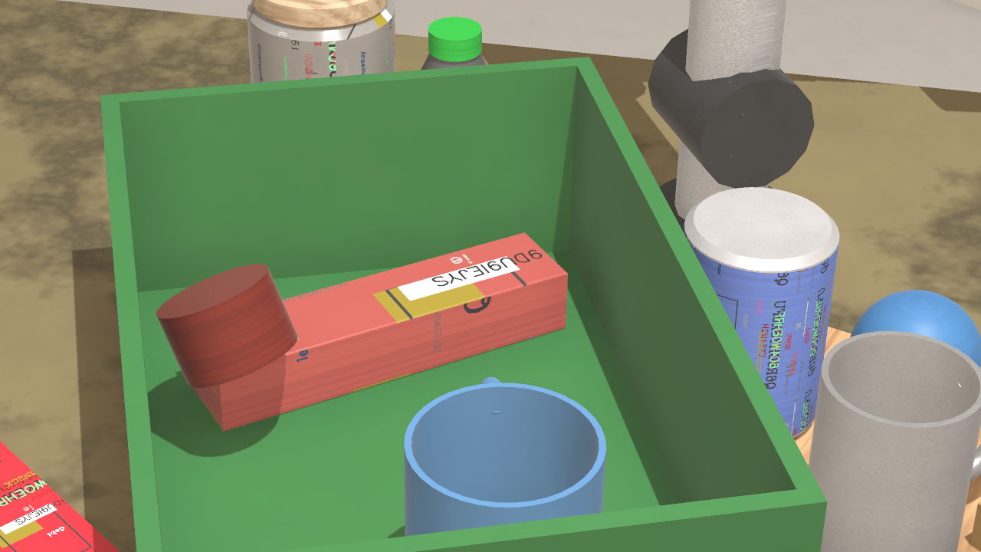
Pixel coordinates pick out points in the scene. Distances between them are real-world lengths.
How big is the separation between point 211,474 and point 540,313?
7.87 inches

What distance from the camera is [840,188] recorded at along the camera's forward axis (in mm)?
1194

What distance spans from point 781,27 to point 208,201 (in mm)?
316

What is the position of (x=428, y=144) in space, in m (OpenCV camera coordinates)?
(-0.033, -0.071, 1.068)

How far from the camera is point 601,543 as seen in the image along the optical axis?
0.75 m

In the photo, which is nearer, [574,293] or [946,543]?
[946,543]

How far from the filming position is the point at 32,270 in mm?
1106

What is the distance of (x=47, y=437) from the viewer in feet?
3.21

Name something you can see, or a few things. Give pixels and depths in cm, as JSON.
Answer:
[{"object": "cylinder", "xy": [227, 326], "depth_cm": 91.3}, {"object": "box", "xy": [401, 326], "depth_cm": 100.1}]

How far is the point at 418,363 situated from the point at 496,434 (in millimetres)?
150

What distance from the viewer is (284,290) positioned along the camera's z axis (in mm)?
1085

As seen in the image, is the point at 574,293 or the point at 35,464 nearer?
the point at 35,464

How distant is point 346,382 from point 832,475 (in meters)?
0.26

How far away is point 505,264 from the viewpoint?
1044 millimetres

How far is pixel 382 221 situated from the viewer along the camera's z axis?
1088 millimetres

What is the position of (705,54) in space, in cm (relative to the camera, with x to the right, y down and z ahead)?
(11.2, -11.5, 103.2)

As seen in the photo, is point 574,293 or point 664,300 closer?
point 664,300

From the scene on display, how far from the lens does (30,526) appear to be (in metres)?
0.89
